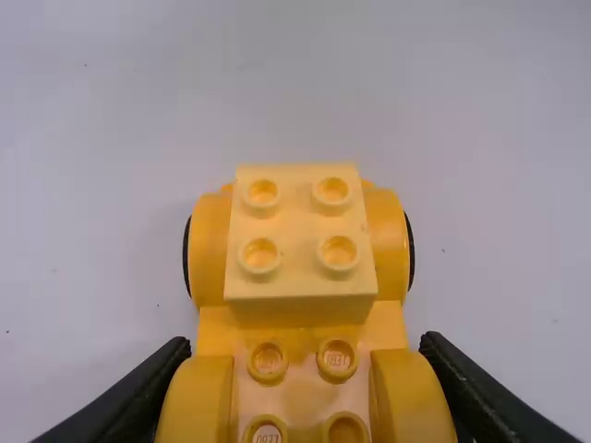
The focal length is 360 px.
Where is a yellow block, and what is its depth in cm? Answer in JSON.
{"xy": [300, 269], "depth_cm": 7.8}
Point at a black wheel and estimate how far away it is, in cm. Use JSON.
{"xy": [186, 268], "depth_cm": 9.8}
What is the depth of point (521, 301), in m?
0.115
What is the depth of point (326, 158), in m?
0.144
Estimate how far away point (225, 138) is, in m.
0.150
